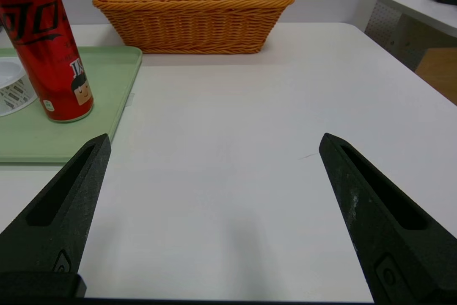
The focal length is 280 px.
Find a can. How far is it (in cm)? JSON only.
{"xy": [34, 19], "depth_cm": 24.0}
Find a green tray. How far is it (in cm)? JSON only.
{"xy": [14, 138], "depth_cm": 29.7}
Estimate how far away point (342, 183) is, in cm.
10.0
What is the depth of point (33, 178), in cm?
25.5
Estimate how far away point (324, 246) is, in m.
0.20
